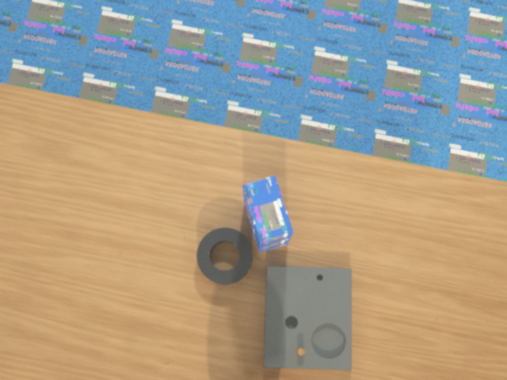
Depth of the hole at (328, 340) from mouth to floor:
0.5 centimetres
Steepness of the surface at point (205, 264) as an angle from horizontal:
1°
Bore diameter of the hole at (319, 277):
0.7 centimetres
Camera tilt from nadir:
12°
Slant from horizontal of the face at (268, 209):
0°
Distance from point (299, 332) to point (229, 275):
9.5 centimetres
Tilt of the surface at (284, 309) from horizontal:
0°
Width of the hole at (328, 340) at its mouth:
3.6 centimetres
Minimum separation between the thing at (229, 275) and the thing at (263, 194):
0.7 centimetres
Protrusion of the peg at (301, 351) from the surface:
0.9 centimetres
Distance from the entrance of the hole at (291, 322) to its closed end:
0.8 centimetres
